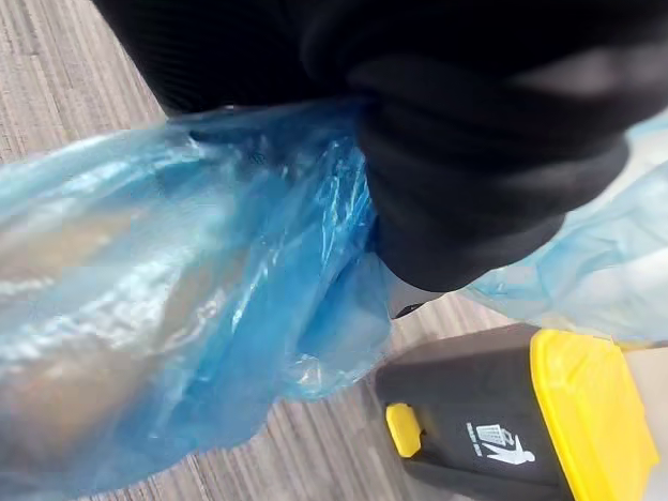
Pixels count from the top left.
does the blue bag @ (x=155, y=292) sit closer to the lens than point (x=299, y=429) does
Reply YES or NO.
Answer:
YES
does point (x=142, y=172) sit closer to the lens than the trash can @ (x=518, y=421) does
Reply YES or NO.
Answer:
YES
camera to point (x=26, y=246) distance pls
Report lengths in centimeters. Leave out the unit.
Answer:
7.2
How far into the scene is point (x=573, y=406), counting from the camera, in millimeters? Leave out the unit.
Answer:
449
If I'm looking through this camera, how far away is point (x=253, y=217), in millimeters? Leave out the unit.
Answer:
81
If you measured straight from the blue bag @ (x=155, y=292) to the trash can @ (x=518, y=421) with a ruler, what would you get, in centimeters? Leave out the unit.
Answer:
55.5
